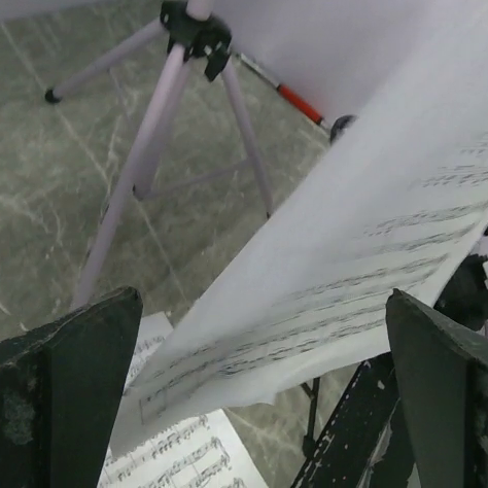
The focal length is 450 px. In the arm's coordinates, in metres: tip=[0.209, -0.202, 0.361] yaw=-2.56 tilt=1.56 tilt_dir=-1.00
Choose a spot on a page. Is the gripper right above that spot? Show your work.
Page: at (195, 456)
Where the gripper would land: (112, 479)
Gap right in the picture ≈ 0.073 m
Gap up in the picture ≈ 0.027 m
Picture right, in the arm's axes = (cos(yaw), sin(yaw)) = (cos(-2.56), sin(-2.56)) = (-0.836, -0.549)
Picture up, in the arm's axes = (-sin(yaw), cos(yaw)) = (0.549, -0.836)
Move = gap right × picture right + gap up × picture up = 0.073 × (-0.836, -0.549) + 0.027 × (0.549, -0.836) = (-0.046, -0.063) m
Target = tip + move = (0.209, -0.202) + (-0.046, -0.063) = (0.163, -0.265) m
Length of the move = √((-0.046)² + (-0.063)²) = 0.078 m
Lined up (within 0.02 m)? 0.078 ≥ 0.02, so no
